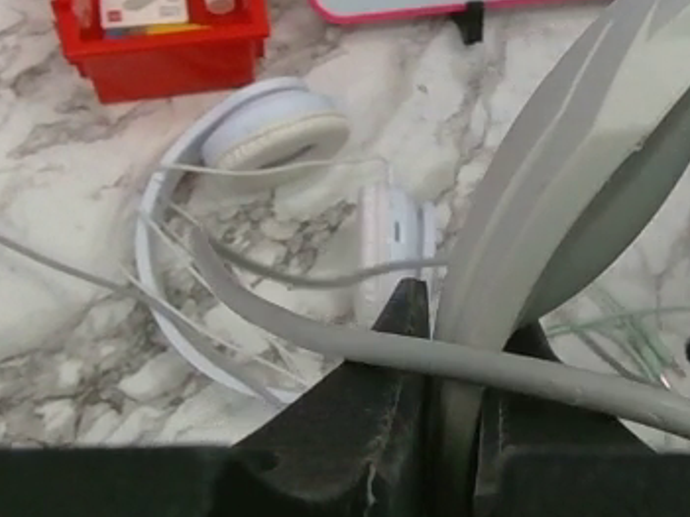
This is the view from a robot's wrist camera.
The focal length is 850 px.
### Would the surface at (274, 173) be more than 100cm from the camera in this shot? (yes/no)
No

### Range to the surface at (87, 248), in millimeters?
Approx. 567mm

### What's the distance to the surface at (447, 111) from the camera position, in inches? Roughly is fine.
Approx. 24in

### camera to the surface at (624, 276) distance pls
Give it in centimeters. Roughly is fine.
Approx. 59cm

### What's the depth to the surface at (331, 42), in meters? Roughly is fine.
Approx. 0.63m

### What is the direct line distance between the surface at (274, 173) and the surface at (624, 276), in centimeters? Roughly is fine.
Approx. 25cm

